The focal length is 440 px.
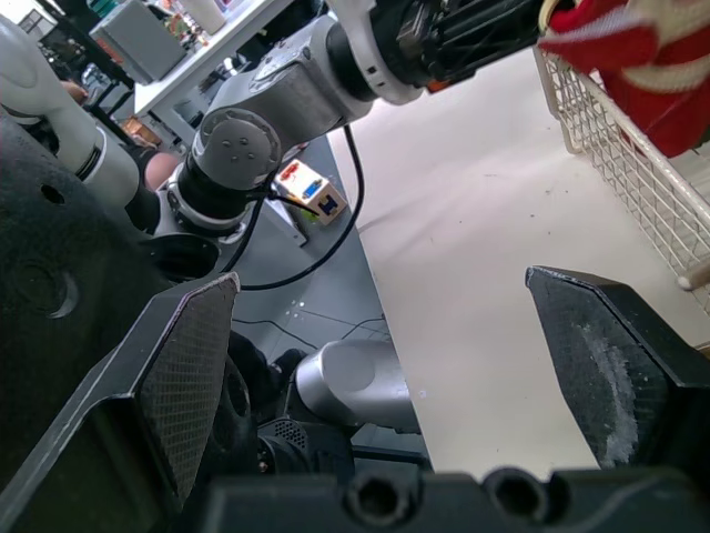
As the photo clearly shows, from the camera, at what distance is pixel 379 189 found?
1.266 feet

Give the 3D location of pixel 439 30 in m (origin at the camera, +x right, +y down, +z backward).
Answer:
(0.040, -0.109, -0.198)

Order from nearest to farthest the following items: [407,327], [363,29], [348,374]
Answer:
1. [363,29]
2. [407,327]
3. [348,374]

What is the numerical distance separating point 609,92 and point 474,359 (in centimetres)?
15.5

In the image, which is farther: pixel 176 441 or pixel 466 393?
pixel 466 393

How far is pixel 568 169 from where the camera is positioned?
0.294 metres

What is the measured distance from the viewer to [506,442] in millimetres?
224

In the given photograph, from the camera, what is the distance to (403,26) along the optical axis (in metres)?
0.207

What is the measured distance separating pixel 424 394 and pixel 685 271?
153mm

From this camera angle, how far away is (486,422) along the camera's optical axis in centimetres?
23.5

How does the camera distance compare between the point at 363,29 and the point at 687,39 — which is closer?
the point at 687,39

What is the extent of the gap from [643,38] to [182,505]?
0.199 m

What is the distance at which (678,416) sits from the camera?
6.0 centimetres

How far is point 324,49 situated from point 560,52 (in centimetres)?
12.6

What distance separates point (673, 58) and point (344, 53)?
152 mm

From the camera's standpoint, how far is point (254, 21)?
1.083 meters

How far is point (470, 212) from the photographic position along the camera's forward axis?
0.319 metres

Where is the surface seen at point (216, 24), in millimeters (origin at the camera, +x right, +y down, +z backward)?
(-355, -625, -1113)

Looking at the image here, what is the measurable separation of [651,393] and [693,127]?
0.170m

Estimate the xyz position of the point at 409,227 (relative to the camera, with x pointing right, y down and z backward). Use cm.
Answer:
(4.4, -3.1, -34.2)

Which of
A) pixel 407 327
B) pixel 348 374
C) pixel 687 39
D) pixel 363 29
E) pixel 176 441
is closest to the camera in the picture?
pixel 176 441

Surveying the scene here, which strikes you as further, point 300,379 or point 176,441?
point 300,379

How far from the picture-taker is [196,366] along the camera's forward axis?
79 millimetres
